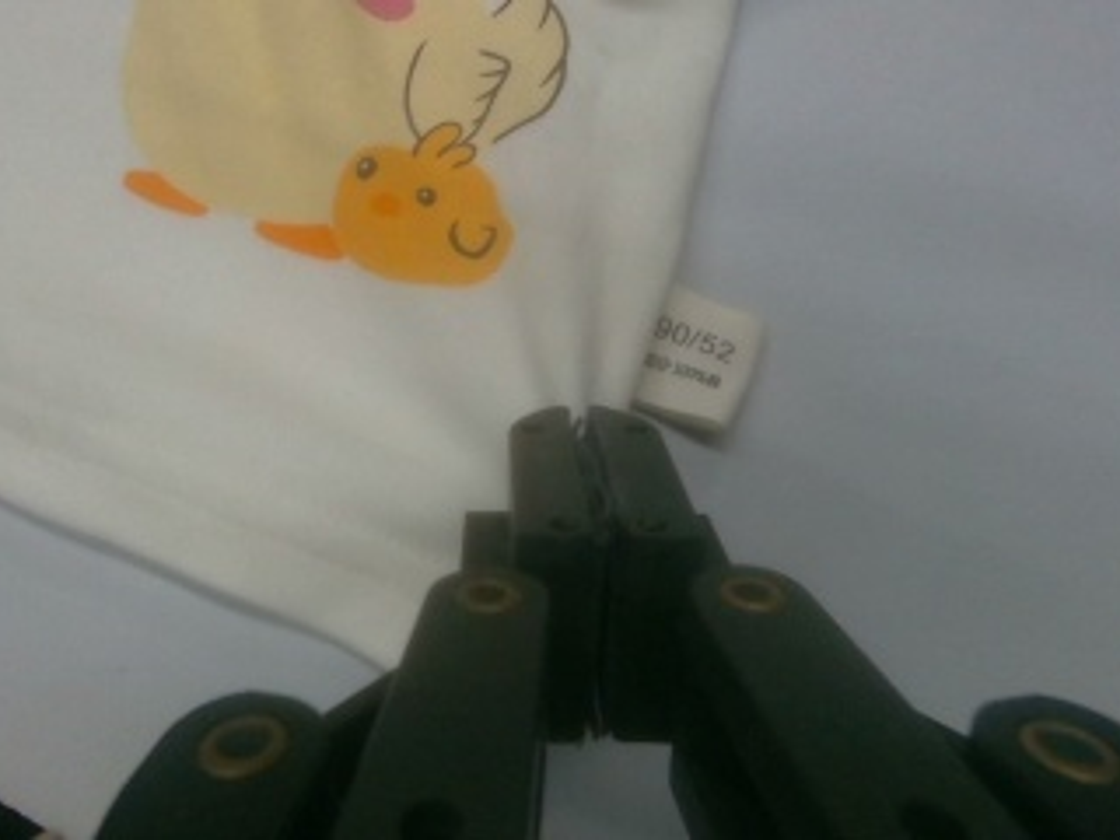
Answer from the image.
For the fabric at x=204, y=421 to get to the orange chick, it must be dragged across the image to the right.
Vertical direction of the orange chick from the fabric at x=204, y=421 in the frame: up
